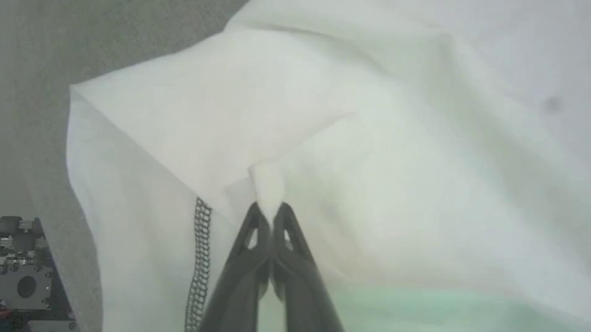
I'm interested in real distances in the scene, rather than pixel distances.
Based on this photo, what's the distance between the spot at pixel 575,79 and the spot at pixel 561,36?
2.0 cm
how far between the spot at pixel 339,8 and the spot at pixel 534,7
8.2 cm
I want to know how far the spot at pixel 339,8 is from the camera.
13.9 cm
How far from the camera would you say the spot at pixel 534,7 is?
14.0 cm
